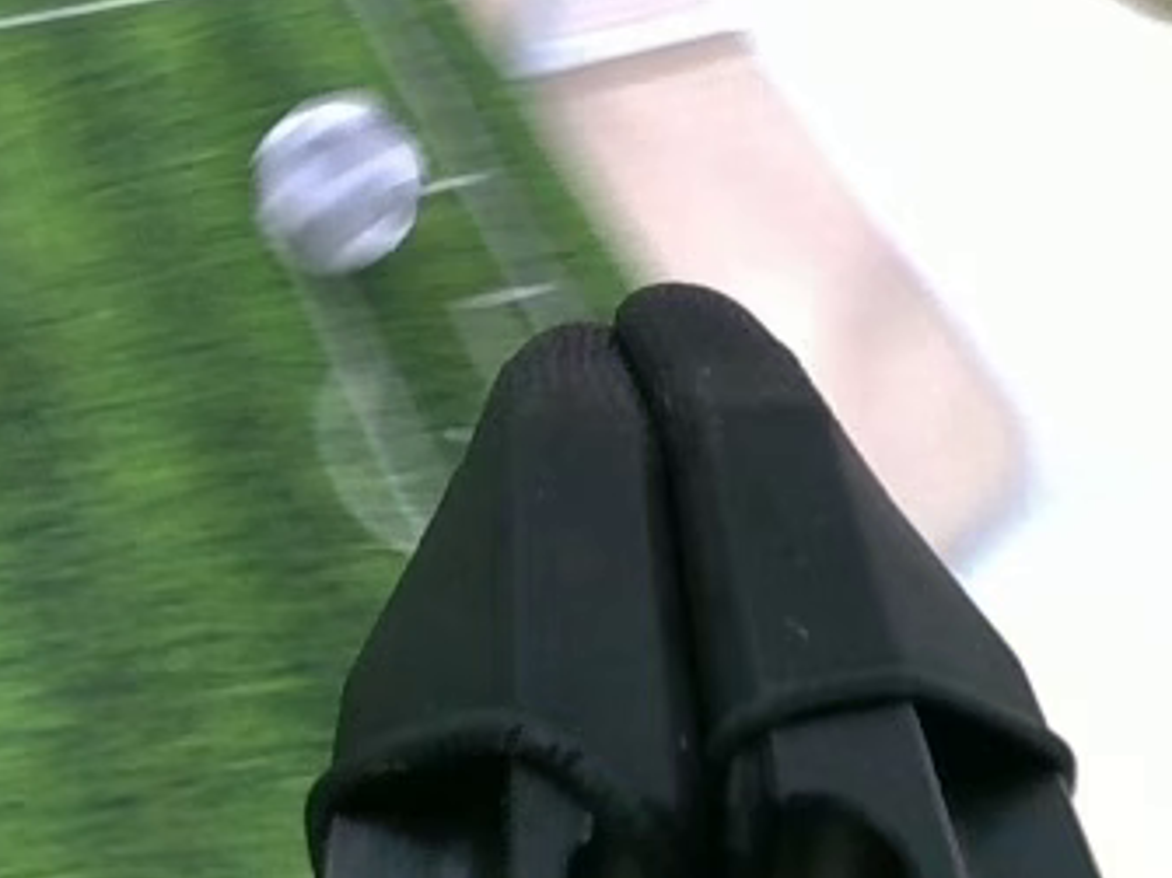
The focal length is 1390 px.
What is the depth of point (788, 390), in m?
0.077
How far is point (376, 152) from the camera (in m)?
0.196
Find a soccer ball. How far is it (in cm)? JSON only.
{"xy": [341, 166], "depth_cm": 19.3}
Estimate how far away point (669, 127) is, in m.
0.229
